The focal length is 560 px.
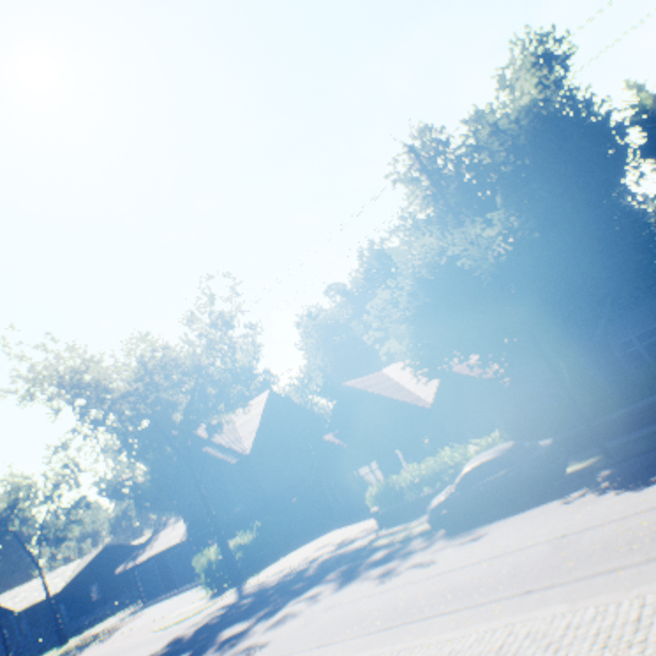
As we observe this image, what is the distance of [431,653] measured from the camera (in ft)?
34.3

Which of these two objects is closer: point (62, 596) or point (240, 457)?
point (240, 457)

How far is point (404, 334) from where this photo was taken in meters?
23.4

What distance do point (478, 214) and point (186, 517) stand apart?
37.0 meters

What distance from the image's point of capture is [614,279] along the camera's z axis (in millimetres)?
19000

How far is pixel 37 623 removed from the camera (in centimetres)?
6481

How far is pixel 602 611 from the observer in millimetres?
8947

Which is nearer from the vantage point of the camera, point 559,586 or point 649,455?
point 559,586

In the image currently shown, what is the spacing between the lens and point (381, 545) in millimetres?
22381

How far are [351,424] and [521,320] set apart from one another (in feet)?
70.0

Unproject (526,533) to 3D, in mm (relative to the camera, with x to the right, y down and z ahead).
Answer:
(4859, 5037, 14900)

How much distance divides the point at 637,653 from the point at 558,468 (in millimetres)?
10720

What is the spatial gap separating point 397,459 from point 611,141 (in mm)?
23895

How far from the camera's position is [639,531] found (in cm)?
1135

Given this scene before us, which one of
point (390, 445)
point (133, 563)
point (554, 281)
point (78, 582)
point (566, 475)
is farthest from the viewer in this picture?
point (78, 582)

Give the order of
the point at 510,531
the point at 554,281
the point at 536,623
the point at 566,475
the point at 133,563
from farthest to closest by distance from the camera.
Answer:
the point at 133,563 > the point at 554,281 > the point at 566,475 > the point at 510,531 > the point at 536,623

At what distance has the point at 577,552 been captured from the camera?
11853 millimetres

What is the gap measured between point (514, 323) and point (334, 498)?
2219 centimetres

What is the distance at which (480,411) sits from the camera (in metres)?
32.4

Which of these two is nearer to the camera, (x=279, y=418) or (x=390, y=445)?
(x=390, y=445)

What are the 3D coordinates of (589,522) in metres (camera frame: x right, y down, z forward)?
(5.71, 4.23, 13.31)

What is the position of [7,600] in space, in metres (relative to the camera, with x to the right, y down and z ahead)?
(-33.02, 27.77, 58.19)

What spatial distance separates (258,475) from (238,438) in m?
3.92
